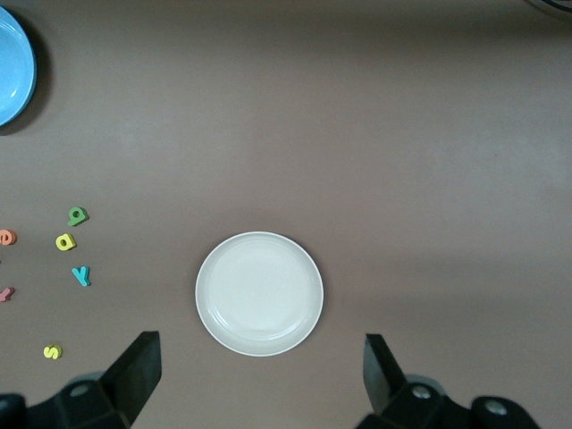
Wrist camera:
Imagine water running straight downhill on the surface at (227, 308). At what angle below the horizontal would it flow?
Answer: About 3°
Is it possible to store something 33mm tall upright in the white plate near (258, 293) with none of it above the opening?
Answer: No
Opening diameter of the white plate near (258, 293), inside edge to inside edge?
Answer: About 187mm
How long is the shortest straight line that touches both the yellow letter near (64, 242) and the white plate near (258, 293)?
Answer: About 210mm
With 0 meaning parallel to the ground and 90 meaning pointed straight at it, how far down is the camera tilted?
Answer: About 85°
